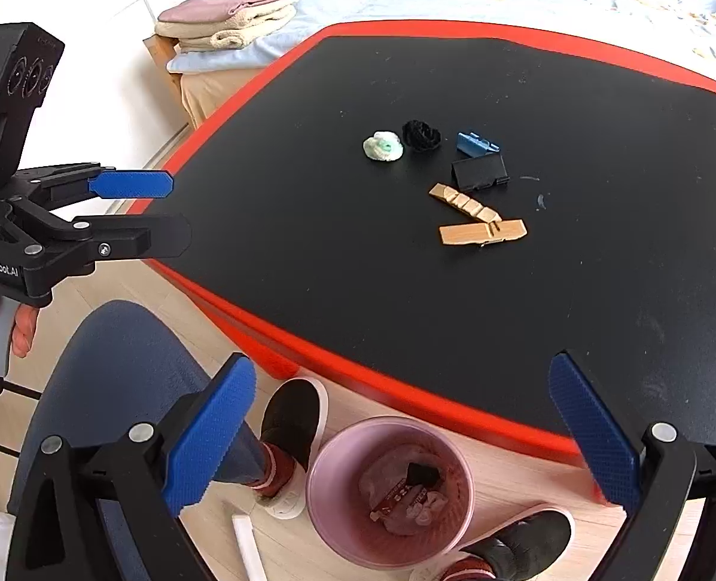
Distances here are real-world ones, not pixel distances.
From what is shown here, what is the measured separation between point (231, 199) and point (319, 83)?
205 mm

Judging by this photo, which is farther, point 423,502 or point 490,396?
point 423,502

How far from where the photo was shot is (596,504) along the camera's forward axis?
18.17 inches

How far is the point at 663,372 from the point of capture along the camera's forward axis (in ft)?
0.520

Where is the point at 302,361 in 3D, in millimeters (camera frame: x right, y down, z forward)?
(-38, 49, 248)

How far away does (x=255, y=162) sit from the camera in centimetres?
35.3

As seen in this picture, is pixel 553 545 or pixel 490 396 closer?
pixel 490 396

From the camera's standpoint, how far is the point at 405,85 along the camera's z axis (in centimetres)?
36.4

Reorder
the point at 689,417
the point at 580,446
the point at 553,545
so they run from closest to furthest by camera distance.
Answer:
the point at 580,446 → the point at 689,417 → the point at 553,545

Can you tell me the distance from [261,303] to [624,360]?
242mm

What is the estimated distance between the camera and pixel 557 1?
586 mm

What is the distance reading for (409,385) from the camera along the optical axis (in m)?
0.205

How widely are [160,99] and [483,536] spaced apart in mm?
1814

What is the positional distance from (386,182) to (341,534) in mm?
445

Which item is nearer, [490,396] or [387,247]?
[490,396]

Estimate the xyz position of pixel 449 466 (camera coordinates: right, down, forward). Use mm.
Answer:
(141, 292, 542)

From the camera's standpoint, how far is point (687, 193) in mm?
206

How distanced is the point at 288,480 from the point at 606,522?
0.555 meters

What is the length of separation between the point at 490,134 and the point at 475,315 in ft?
0.583

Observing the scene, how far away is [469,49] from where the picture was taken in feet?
1.253

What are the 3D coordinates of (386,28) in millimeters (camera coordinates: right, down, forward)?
(34, -410, 474)

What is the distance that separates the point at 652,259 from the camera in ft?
0.634

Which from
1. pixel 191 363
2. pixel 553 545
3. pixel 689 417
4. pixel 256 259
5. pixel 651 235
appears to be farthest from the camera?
pixel 553 545
